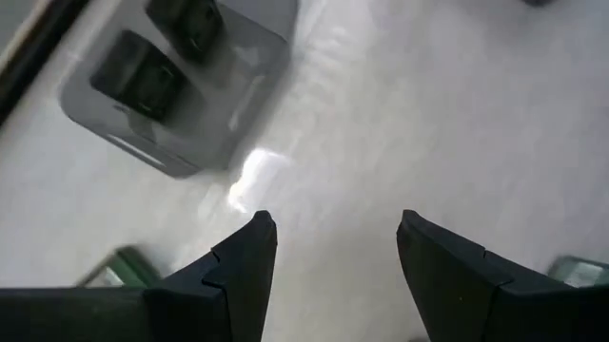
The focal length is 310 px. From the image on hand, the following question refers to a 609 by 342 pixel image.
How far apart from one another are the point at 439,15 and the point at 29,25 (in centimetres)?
46.2

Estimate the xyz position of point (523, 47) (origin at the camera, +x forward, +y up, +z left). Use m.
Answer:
(0.359, 0.150, -0.256)

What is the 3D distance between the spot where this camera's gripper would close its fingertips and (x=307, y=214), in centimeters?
23.0

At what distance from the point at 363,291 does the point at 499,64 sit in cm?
30.5

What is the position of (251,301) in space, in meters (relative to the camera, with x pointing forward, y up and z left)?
(0.074, -0.030, 0.013)

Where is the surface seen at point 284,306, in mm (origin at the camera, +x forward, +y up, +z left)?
(330, -141, 24)

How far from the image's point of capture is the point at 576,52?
36.1 cm

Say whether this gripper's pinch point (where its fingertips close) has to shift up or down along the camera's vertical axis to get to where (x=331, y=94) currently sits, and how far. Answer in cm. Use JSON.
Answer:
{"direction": "up", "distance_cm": 11.1}

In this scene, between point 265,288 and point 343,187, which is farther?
point 343,187

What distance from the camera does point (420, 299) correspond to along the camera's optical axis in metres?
0.09

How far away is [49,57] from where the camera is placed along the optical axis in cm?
34.3

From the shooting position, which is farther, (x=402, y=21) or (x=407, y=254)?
(x=402, y=21)

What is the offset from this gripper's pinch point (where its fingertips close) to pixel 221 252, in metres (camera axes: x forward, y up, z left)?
(-0.036, 0.001, 0.031)

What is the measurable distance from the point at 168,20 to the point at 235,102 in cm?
10.1

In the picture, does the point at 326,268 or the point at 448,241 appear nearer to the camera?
the point at 448,241

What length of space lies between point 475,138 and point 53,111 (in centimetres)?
47.4

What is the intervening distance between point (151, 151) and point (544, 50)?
1.499 ft

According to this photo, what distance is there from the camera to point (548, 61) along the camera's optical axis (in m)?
0.36

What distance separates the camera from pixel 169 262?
0.33m

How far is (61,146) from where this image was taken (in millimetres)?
336

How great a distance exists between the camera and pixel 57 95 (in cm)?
34.0

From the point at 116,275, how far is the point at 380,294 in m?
0.27

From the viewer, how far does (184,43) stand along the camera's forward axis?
30.5 cm

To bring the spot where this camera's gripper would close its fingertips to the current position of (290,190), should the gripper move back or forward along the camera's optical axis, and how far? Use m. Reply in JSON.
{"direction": "forward", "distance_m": 0.230}

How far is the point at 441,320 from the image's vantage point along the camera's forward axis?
0.08 meters
